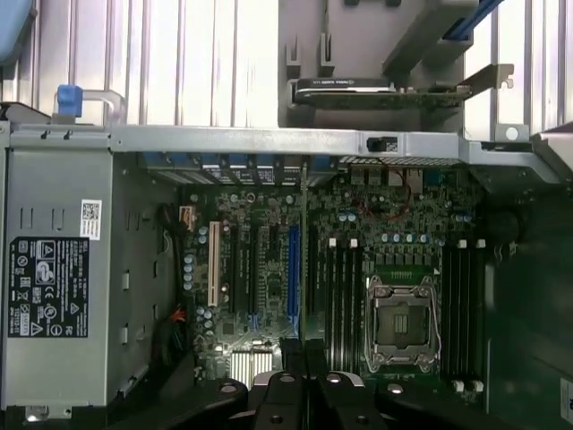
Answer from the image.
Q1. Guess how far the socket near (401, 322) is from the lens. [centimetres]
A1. 37.1 centimetres.

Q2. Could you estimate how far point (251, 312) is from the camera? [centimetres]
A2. It's about 36.3 centimetres away.

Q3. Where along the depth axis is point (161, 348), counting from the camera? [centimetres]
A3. 30.0 centimetres.

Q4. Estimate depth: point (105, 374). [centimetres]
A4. Maybe 22.4 centimetres.

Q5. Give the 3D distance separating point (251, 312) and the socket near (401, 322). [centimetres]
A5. Close to 15.9 centimetres.

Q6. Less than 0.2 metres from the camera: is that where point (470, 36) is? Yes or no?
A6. no

